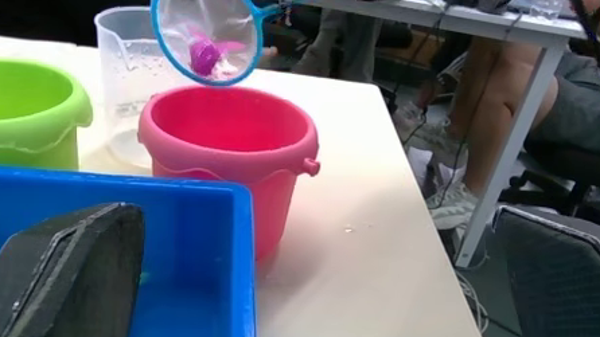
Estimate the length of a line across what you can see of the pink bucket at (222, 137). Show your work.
Actual size ≈ 11.1 cm
Endpoints: (167, 92), (291, 193)
Size in pixels = √((291 − 167)² + (193 − 92)²) = 160 px
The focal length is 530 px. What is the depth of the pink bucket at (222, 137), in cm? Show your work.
Distance = focal length × actual size / size in pixels = 530 × 11.1 / 160 = 36.8 cm
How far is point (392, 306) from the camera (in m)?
0.35
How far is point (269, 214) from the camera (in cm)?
33.7
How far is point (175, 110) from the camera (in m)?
0.36
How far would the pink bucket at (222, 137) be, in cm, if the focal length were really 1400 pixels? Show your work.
Distance = focal length × actual size / size in pixels = 1400 × 11.1 / 160 = 97.1 cm
